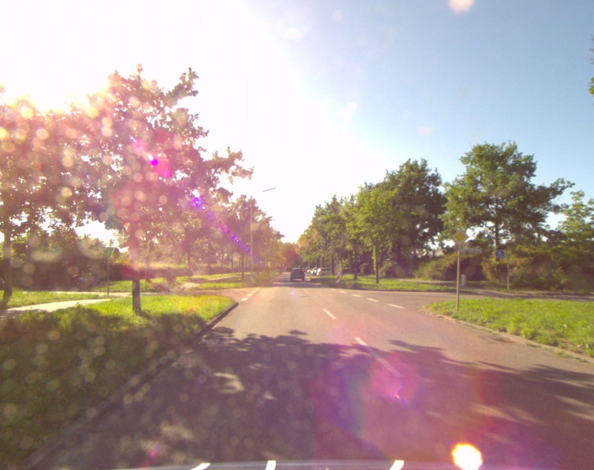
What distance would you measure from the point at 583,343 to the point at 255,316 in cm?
886

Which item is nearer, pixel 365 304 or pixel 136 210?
pixel 136 210

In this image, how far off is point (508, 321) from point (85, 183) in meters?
12.6

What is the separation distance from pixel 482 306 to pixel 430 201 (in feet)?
106

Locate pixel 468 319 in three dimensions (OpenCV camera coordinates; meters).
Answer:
(5.07, 2.58, 11.47)

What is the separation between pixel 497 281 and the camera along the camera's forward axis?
1182 inches

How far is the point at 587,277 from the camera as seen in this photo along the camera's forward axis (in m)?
29.2

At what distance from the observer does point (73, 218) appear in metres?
11.2

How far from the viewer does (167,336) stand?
7806 millimetres

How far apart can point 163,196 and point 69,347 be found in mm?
5077

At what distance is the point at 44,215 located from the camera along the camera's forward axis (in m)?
10.6

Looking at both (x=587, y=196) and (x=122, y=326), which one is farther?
(x=587, y=196)

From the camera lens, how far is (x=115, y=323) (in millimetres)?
9802

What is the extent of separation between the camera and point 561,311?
1331 cm

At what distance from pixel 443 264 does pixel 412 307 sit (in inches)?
939

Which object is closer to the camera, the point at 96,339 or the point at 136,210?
the point at 96,339

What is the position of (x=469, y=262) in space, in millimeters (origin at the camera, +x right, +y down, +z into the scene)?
(15886, 2700, 36296)

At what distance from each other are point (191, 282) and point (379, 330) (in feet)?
94.0

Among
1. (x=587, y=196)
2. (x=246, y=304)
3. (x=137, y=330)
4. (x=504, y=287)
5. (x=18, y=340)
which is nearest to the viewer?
(x=18, y=340)

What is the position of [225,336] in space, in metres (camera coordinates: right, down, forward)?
(-1.84, 2.56, 9.15)

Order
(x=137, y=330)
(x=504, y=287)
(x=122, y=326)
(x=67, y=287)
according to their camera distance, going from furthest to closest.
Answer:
(x=67, y=287) → (x=504, y=287) → (x=122, y=326) → (x=137, y=330)

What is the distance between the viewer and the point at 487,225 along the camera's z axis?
97.5 feet

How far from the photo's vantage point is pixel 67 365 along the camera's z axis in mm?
5686
